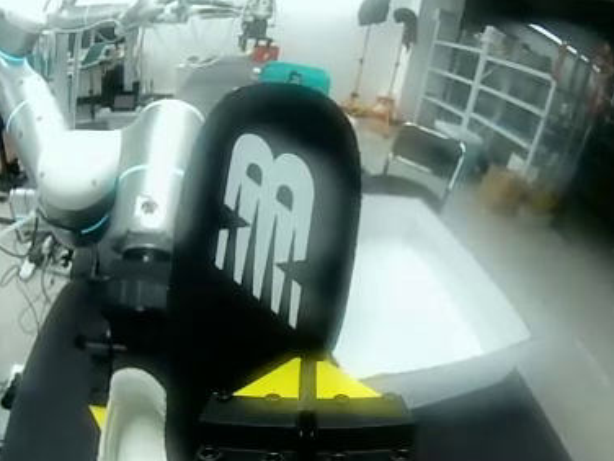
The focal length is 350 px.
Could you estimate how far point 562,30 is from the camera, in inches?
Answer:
100.2 in
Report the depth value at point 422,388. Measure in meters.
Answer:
0.342 m
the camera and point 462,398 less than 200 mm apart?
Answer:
nope
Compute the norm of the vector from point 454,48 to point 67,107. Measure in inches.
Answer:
179.6 in
